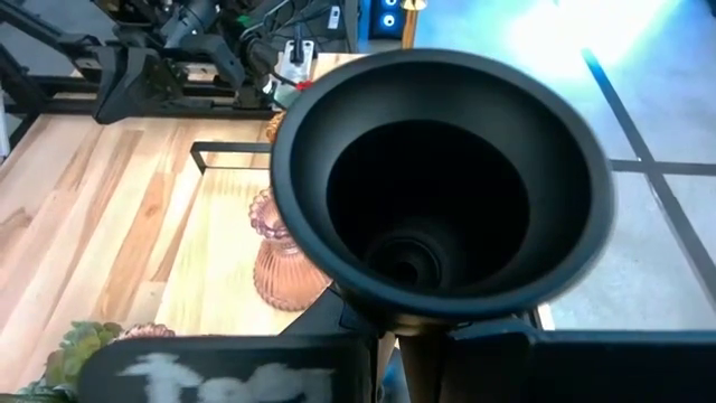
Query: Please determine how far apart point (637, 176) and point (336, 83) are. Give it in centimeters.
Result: Around 205.4 cm.
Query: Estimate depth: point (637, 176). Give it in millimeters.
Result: It's roughly 1657 mm from the lens.
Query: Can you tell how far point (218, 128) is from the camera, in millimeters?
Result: About 590 mm.
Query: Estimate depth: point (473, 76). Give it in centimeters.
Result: Looks like 7.5 cm.
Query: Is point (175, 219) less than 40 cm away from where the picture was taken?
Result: No.
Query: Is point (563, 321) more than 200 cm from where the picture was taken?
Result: No.
